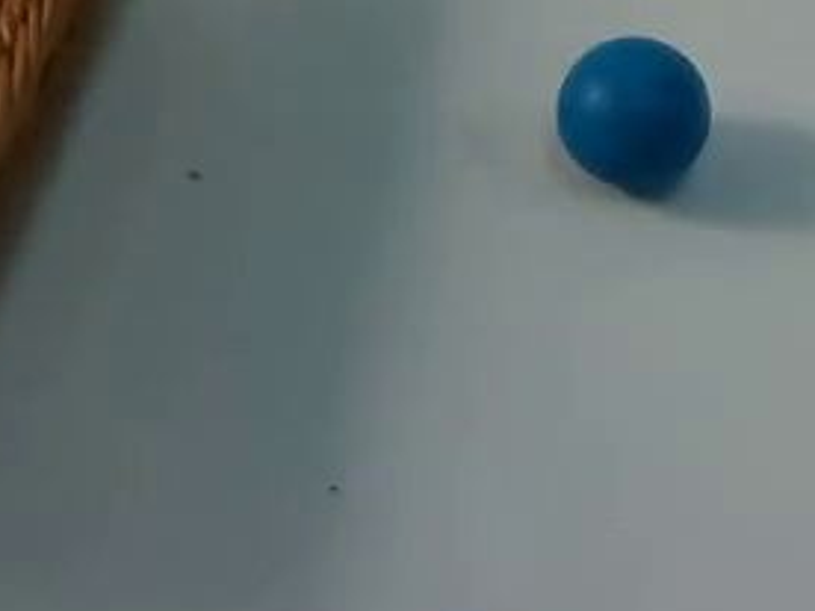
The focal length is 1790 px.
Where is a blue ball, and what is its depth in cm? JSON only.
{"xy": [633, 98], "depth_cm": 50.1}
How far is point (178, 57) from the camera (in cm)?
57.3
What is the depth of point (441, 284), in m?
0.51
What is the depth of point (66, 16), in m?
0.52
